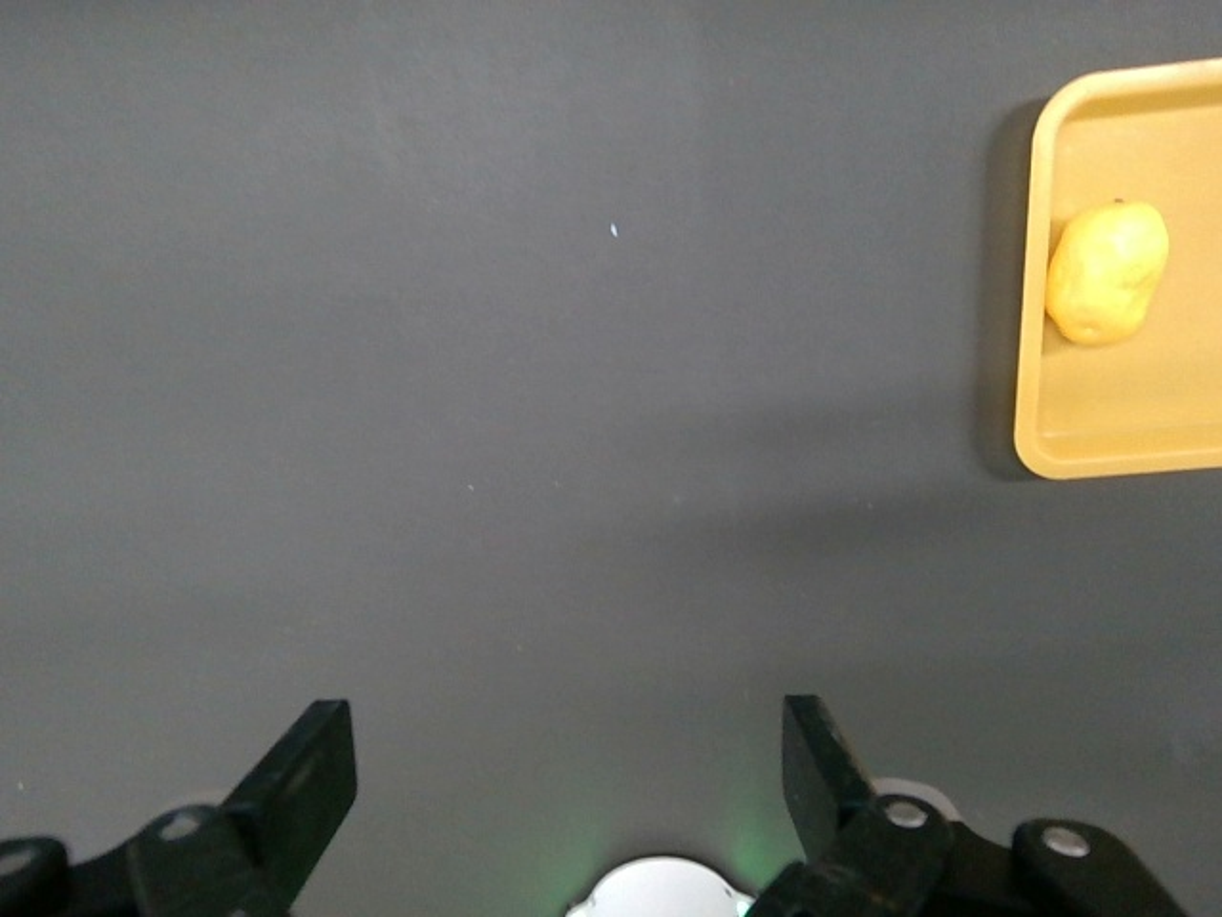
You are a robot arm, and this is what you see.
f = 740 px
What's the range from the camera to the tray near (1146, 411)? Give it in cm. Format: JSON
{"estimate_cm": 53.3}
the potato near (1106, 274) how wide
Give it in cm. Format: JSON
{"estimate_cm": 6.6}
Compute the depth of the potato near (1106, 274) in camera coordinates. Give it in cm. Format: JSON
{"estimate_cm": 46.3}
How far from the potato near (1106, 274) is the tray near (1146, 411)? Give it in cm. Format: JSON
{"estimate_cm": 13.1}
